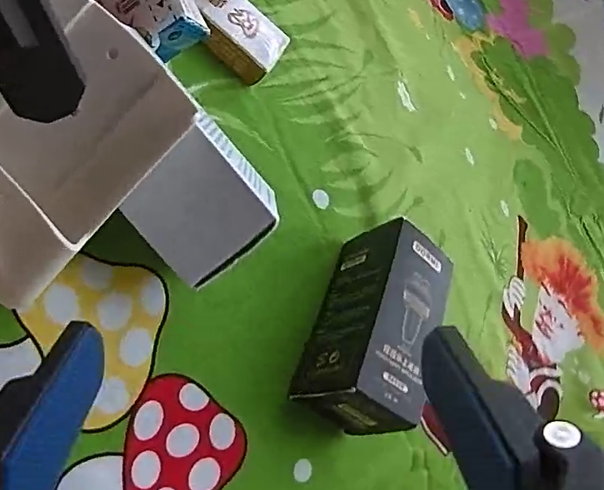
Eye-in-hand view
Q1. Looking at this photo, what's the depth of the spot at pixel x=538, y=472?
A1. Estimated at 72 millimetres.

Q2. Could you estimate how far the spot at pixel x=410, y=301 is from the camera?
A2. I'd estimate 206 millimetres.

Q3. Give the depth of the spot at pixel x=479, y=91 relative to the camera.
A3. Estimated at 412 millimetres.

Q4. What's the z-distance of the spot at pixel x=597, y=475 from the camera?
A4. 64 millimetres or so.

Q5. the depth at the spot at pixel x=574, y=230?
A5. The depth is 415 millimetres.

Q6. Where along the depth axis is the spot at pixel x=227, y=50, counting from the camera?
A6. Close to 221 millimetres.

